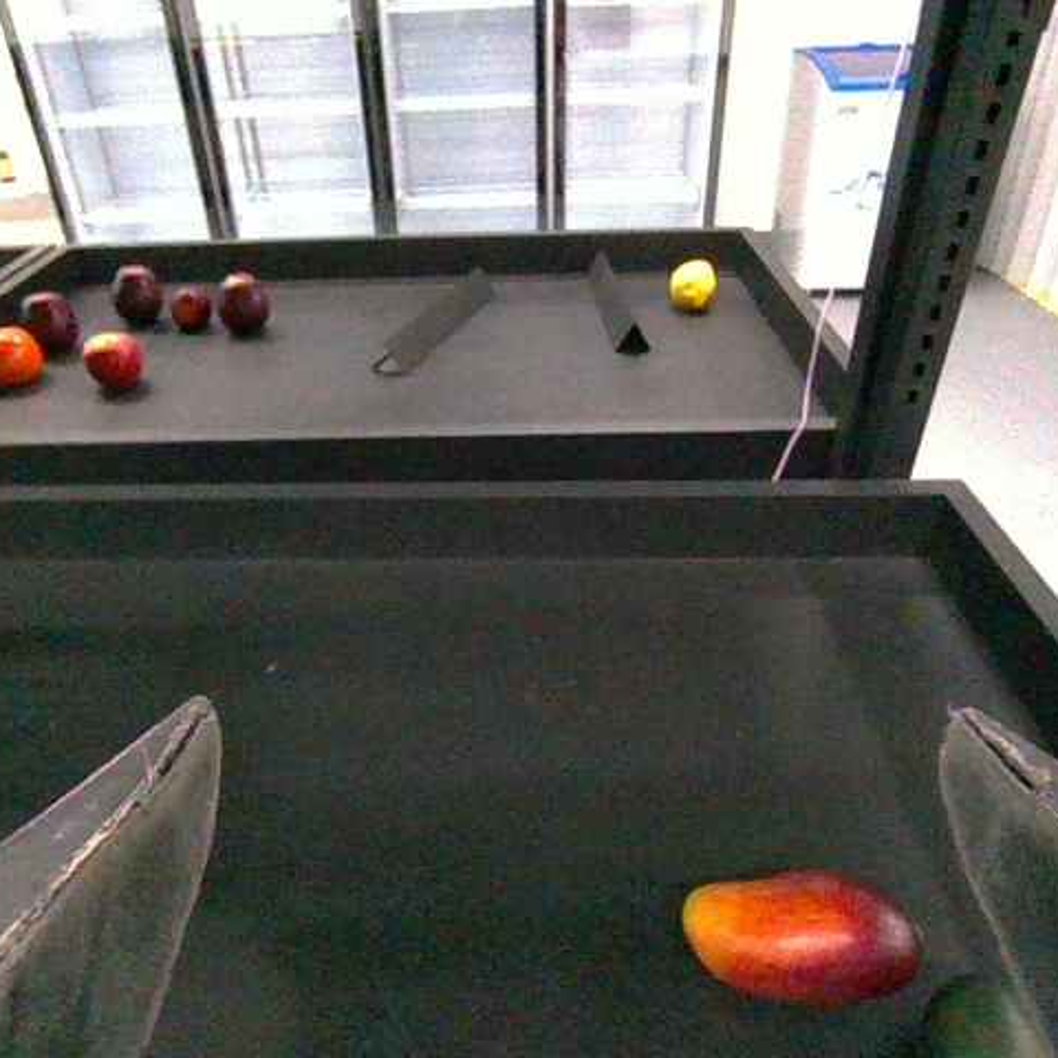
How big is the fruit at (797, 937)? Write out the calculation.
Real size ≈ 12.2 cm
Opposite edges: (686, 937), (918, 937)
Size in the image = 918 - 686 = 232 px
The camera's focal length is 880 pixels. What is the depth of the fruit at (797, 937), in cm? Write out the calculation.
Depth = focal length * real size / size in the image = 880 * 12.2 / 232 = 46.3 cm
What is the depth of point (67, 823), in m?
0.077
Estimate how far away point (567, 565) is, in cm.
82.9
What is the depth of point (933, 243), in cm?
70.9
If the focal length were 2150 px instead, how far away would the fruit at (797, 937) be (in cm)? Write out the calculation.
Depth = focal length * real size / size in the image = 2150 * 12.2 / 232 = 113.1 cm
